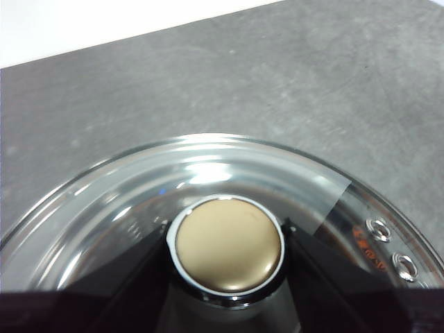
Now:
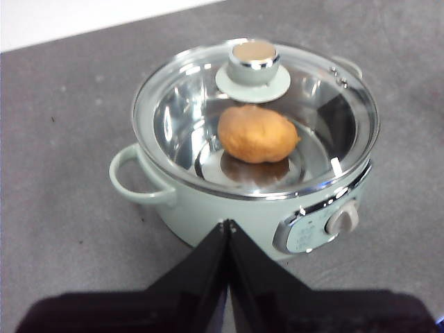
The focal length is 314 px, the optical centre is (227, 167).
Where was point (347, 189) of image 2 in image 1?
out of view
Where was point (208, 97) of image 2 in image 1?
hidden
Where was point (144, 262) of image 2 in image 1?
out of view
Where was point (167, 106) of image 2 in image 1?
hidden
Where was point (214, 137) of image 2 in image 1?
hidden
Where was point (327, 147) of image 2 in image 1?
hidden
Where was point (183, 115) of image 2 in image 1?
hidden
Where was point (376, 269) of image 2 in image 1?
out of view
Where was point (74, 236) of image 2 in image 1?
out of view
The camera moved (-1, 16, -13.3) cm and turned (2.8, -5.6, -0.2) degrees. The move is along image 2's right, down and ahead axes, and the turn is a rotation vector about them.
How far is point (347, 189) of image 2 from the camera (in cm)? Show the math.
Same point in image 1: out of view, so can't triangulate
Estimated depth ≈ 27.5 cm
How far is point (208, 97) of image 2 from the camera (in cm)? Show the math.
Same point in image 1: hidden, so can't triangulate
Estimated depth ≈ 39.8 cm
